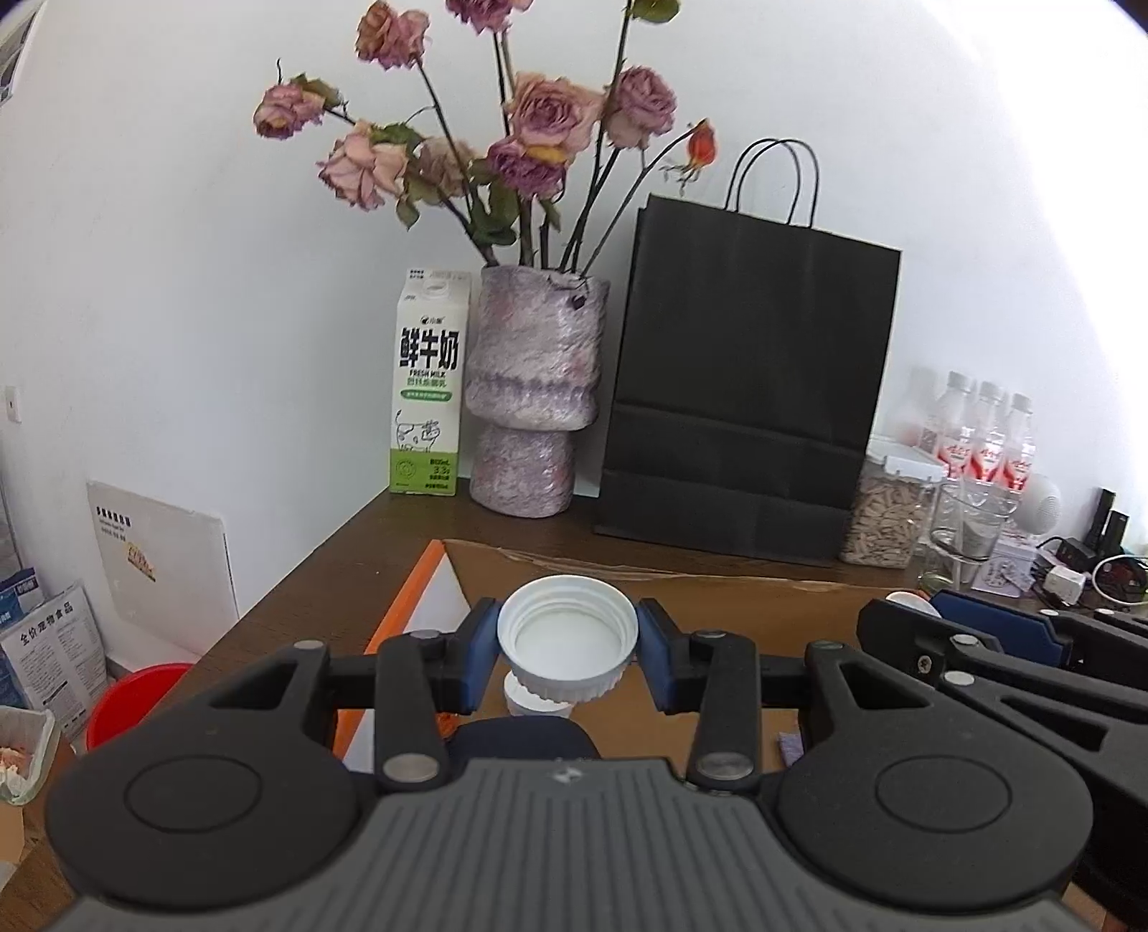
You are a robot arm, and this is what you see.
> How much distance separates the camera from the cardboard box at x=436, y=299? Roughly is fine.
500 mm.
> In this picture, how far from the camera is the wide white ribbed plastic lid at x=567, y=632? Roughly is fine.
139 mm.
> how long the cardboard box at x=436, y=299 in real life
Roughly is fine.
233 mm.
